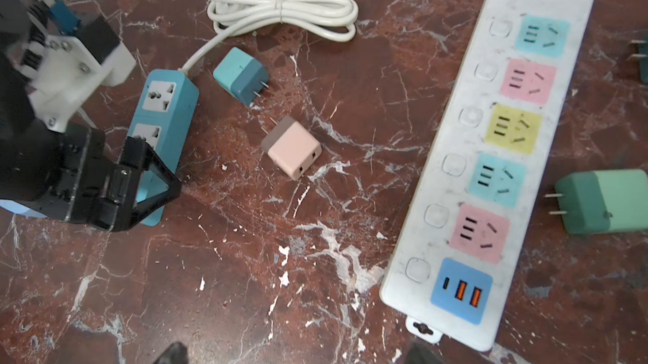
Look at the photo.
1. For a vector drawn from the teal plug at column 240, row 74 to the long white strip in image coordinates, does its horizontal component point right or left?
right
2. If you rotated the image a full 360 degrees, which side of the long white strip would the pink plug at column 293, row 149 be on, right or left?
left
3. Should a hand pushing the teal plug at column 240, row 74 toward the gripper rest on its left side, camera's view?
yes
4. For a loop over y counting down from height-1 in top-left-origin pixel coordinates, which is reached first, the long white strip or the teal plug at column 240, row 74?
the long white strip
